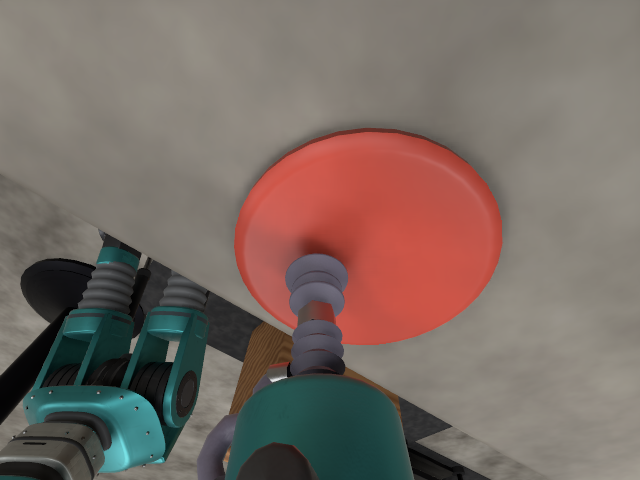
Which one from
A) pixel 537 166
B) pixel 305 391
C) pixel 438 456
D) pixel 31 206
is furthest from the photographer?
pixel 438 456

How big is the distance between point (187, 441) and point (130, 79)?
3.100 metres

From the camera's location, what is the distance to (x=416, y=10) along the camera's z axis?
8.8cm

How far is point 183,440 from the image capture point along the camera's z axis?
250.4cm

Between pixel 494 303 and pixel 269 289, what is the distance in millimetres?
108

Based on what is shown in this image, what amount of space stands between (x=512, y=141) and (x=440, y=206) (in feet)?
0.104

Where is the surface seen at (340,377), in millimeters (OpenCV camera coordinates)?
(4, 30, 68)

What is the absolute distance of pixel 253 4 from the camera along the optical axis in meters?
0.089

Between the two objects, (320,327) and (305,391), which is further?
(320,327)

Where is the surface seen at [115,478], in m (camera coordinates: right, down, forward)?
(-2.027, 2.364, 3.095)

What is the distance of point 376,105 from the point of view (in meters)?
0.103

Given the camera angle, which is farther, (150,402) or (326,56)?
(150,402)

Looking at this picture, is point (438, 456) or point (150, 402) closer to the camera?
point (150, 402)

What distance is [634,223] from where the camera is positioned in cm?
12.2

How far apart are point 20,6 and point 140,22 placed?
0.036 meters

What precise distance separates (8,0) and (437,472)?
3214 millimetres

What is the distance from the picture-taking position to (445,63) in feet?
0.312

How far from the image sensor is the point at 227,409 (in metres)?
2.176

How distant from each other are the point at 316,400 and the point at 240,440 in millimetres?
18

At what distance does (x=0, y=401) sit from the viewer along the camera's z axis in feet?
3.816

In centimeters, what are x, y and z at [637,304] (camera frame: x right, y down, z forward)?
(14.9, 3.0, 14.6)

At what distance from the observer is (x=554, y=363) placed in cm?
17.5

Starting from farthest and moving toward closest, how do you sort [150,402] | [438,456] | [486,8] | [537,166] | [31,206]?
1. [438,456]
2. [31,206]
3. [150,402]
4. [537,166]
5. [486,8]
